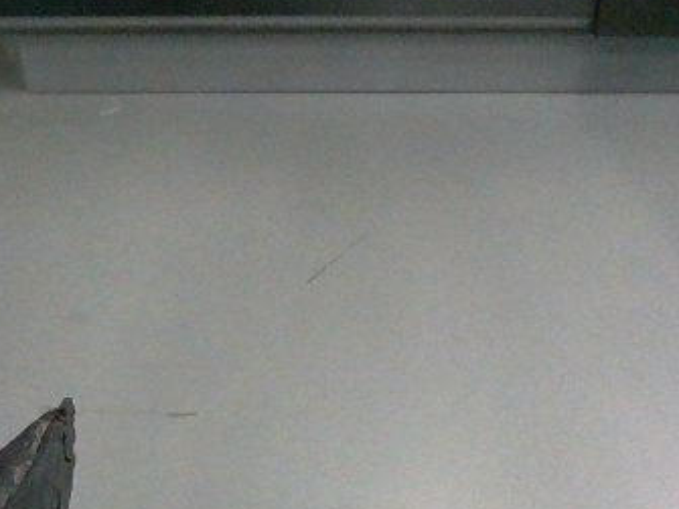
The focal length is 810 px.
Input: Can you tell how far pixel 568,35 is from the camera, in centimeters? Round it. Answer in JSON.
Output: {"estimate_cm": 171}
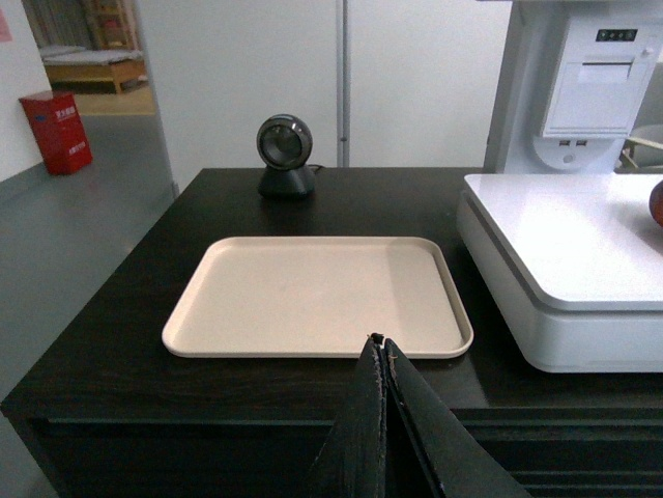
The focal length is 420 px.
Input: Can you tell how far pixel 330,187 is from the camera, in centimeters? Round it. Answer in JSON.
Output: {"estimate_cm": 76}
